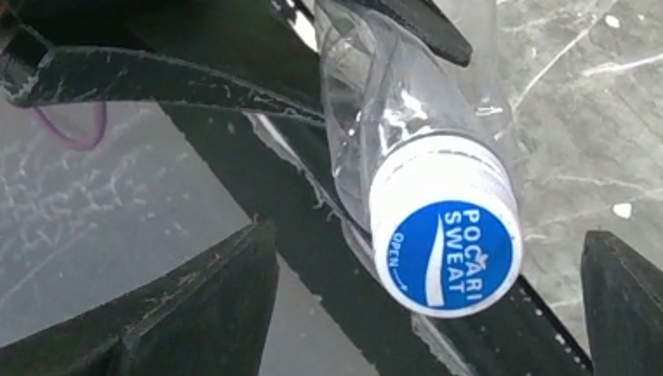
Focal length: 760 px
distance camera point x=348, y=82 20.1 centimeters.
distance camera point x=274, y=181 49.5 centimeters.
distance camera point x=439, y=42 22.9 centimeters.
